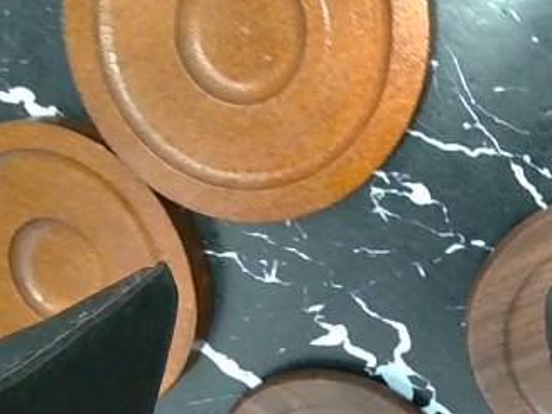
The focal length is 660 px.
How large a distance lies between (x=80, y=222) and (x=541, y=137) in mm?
149

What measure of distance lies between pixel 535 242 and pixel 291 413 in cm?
10.0

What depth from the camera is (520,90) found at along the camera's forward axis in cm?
17.2

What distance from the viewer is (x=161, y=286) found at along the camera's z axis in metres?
0.147

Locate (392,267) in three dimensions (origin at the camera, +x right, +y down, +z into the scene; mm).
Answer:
(36, 19, 200)

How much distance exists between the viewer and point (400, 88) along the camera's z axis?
173 millimetres

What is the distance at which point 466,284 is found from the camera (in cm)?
19.3

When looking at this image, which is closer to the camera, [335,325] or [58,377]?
[58,377]

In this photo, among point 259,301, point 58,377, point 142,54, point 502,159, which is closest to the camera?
point 58,377

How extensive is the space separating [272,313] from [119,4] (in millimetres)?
106

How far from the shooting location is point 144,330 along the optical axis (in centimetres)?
13.5

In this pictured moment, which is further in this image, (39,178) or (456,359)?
(39,178)

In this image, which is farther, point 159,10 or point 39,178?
point 39,178

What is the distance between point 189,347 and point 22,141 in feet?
0.281

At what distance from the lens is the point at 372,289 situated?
20.5 centimetres

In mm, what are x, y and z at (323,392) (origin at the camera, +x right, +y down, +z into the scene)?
(16, 60, 214)

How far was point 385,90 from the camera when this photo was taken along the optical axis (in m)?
0.175

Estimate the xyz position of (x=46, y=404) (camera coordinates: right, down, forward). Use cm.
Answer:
(-3.2, 2.8, 9.7)

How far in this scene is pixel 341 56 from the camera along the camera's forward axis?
0.179m

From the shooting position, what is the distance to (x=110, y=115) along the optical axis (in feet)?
0.681

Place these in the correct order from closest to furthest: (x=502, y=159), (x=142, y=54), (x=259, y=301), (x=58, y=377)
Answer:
(x=58, y=377) → (x=502, y=159) → (x=142, y=54) → (x=259, y=301)

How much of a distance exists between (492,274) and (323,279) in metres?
0.054

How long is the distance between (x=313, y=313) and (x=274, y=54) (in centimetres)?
8.3
